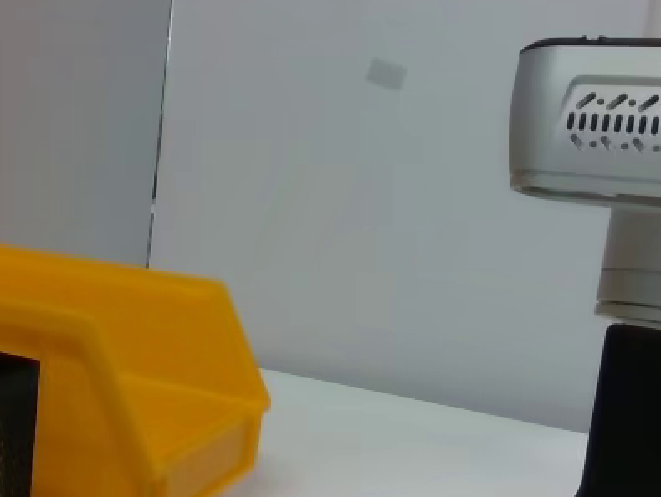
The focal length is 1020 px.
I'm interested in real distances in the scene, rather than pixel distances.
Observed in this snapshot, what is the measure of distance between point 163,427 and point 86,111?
32.7cm

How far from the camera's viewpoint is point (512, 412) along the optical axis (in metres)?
0.864

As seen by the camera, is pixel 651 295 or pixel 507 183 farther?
pixel 507 183

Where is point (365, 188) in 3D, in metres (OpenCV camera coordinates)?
(0.030, -0.051, 0.873)

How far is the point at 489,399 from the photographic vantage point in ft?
2.847

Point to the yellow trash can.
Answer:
[122,379]

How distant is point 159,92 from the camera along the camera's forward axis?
0.897m

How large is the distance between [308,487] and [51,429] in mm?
208

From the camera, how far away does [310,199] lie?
88.5 cm

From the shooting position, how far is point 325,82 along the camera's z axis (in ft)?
2.861

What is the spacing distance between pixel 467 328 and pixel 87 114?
14.11 inches

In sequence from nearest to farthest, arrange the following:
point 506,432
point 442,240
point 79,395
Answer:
point 79,395, point 506,432, point 442,240

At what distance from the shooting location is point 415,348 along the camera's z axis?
2.877 feet

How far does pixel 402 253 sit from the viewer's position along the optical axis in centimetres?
87.1

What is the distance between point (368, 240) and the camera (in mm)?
876

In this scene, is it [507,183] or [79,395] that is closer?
[79,395]

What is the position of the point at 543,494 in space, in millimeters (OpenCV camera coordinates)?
(130, 151, 644)

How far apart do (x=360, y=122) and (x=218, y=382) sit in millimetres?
378
